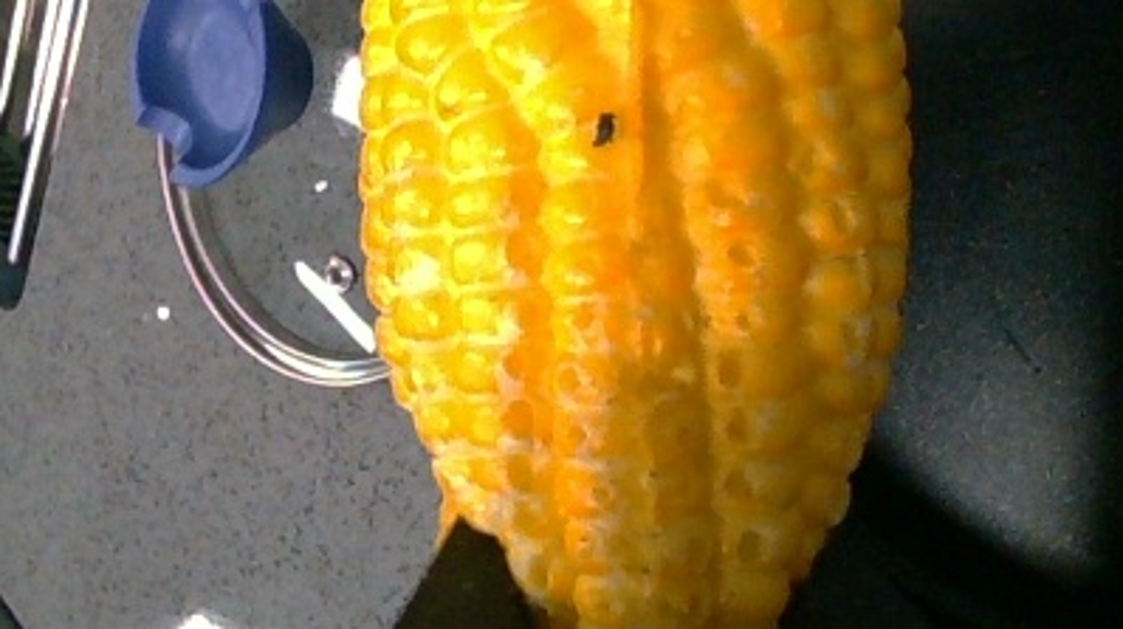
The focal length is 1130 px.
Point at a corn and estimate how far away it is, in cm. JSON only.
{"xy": [636, 187], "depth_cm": 7.3}
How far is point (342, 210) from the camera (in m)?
0.329
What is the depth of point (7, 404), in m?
0.482
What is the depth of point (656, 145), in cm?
7.4
